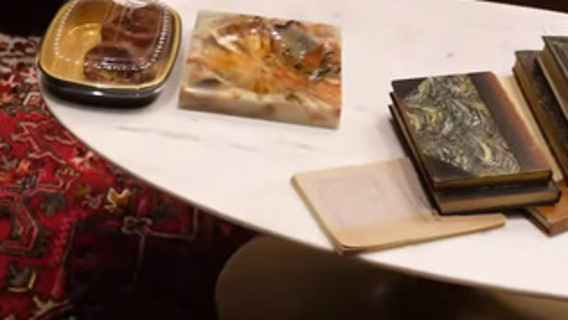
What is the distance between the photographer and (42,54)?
1.31 m

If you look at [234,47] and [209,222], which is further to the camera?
[209,222]

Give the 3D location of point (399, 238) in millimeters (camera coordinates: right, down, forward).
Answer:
(128, 88, 1152)

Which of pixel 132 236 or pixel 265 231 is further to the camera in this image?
pixel 132 236

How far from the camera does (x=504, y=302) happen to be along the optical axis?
5.40ft

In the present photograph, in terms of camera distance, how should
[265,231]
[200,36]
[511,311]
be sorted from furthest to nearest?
[511,311]
[200,36]
[265,231]

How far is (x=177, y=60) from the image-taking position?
137cm

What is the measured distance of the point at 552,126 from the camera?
51.2 inches

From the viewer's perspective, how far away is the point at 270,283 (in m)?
1.64

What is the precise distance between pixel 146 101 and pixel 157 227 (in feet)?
1.69

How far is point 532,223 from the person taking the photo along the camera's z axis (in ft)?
4.02

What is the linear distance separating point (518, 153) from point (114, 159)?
1.60ft

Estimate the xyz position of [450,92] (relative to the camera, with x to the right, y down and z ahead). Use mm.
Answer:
(213, -89, 1319)

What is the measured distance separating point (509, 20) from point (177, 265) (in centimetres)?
67

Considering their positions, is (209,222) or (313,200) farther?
(209,222)

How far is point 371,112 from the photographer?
1.35 meters

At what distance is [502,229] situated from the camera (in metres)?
1.21

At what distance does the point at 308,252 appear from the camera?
169 cm

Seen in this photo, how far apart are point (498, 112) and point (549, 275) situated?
9.3 inches

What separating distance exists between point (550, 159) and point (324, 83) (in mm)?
296

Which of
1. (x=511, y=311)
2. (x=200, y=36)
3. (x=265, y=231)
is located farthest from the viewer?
(x=511, y=311)

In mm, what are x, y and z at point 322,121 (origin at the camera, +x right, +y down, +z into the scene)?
(49, -51, 1298)

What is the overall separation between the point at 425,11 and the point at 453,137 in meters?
0.38
